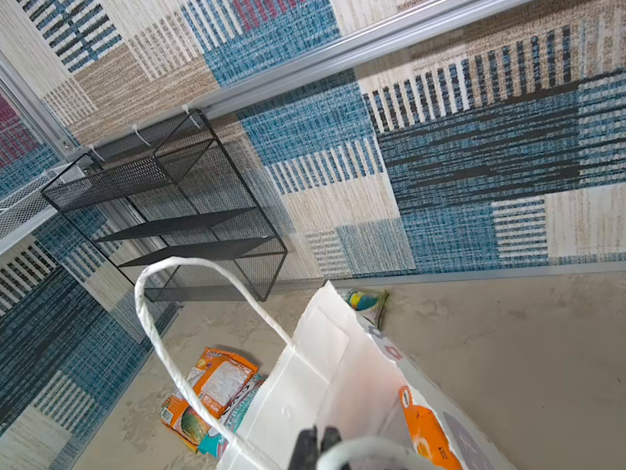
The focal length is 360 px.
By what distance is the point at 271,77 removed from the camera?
0.50m

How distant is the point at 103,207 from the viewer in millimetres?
836

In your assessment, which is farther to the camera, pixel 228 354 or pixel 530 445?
pixel 228 354

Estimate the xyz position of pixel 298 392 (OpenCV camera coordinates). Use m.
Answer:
(-0.010, 0.099, 0.241)

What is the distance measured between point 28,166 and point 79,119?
0.449ft

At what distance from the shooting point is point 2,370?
66.3 cm

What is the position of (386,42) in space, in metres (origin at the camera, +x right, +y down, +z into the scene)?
(0.085, -0.206, 0.423)

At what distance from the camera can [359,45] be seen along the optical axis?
44.0cm

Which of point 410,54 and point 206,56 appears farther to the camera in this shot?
point 206,56

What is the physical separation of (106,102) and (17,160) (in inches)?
8.73

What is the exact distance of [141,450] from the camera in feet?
2.04

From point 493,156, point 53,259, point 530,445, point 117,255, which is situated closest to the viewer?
point 530,445

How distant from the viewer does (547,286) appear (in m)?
0.53

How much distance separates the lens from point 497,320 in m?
0.52

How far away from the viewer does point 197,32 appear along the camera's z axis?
0.54 m

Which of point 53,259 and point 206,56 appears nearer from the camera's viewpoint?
point 206,56

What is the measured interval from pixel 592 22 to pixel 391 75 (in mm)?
221

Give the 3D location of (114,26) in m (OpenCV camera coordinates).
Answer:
(-0.307, -0.302, 0.578)

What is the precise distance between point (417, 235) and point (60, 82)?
0.70 metres

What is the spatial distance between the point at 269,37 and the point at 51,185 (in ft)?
1.58

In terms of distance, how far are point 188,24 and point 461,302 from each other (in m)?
0.57

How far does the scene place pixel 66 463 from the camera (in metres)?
0.73

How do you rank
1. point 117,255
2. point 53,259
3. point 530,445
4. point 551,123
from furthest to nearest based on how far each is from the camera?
1. point 117,255
2. point 53,259
3. point 551,123
4. point 530,445
